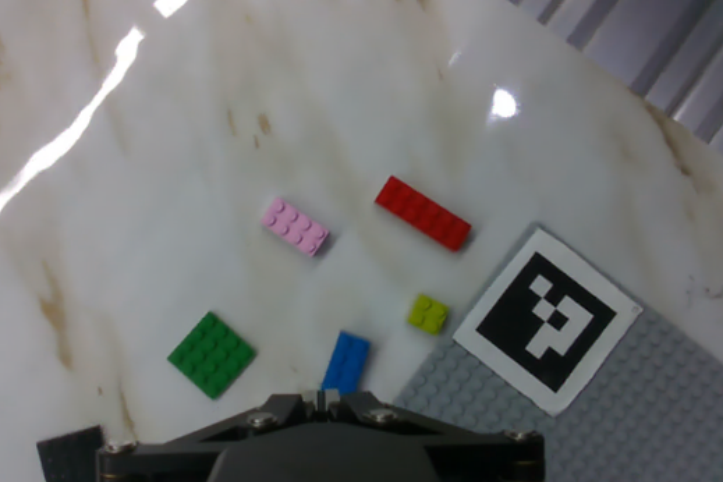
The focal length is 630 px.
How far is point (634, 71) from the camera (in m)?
0.33
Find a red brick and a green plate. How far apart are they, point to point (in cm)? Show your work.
Red brick: pixel (421, 212), depth ≈ 31.4 cm
Green plate: pixel (213, 353), depth ≈ 31.8 cm
Offset across the image ≈ 12.6 cm
Depth offset = 31.8 - 31.4 = 0.4 cm
Distance = √(offset across the image² + depth offset²) = √(12.6² + 0.4²) = 12.6 cm
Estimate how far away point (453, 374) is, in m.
0.32
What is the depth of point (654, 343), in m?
0.32
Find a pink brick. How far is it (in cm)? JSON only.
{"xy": [298, 226], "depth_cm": 31.4}
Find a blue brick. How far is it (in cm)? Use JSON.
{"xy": [346, 362], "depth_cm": 31.3}
